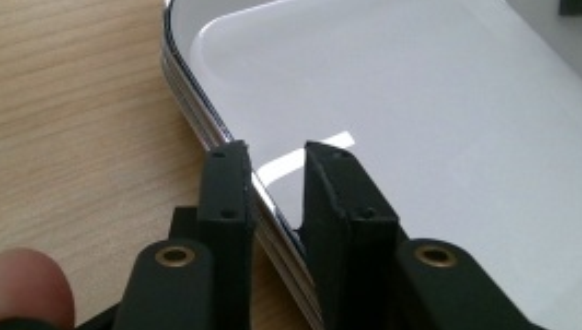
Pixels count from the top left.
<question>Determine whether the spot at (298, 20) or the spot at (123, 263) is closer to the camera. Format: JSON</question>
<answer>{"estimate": "spot at (123, 263)"}</answer>
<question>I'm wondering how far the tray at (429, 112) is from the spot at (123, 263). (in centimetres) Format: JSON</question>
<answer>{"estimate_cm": 11.5}</answer>
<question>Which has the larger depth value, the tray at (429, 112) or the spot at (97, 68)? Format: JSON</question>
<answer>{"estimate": "tray at (429, 112)"}</answer>
